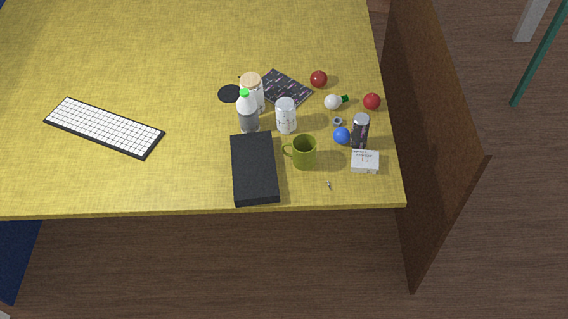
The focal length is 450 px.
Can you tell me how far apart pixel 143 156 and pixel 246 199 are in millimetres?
400

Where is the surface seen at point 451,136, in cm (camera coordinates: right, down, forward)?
(51.2, -7.1, 136.6)

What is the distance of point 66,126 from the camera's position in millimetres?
1553

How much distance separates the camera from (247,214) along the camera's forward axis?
2.241 metres

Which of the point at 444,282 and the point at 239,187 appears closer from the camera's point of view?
the point at 239,187

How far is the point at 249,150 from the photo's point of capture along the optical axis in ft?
4.654

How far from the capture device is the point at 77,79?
171.1cm

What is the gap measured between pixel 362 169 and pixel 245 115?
1.343ft

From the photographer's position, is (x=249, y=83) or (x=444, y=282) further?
(x=444, y=282)

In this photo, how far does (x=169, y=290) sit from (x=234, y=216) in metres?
0.464

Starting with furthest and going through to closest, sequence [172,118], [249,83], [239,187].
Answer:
[172,118], [249,83], [239,187]

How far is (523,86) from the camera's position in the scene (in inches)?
95.94

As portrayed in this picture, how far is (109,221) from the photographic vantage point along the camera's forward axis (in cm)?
225.1

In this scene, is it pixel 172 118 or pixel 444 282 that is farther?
pixel 444 282

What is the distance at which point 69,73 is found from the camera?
1.734 m

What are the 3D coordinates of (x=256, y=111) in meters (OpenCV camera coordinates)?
(-0.089, -0.156, 1.437)

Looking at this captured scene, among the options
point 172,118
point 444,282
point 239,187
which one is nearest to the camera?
point 239,187

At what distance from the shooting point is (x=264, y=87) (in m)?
1.619

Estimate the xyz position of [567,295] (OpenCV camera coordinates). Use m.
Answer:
(1.227, 0.592, 1.932)

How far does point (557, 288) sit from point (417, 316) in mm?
636

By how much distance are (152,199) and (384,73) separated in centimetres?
145.5

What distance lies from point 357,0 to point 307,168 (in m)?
0.915

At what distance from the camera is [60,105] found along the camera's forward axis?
5.282 ft
